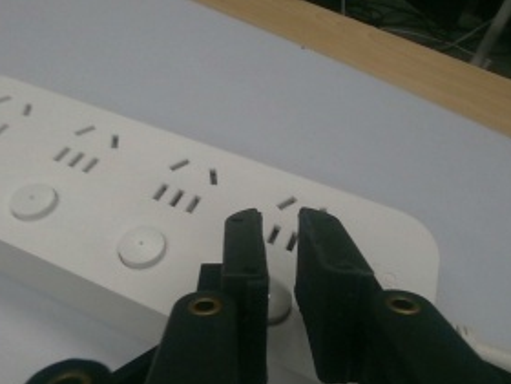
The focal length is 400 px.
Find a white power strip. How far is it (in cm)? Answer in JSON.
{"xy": [81, 198], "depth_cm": 13.1}
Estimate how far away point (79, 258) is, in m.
0.118
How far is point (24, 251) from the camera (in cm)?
11.9
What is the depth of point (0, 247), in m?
0.125
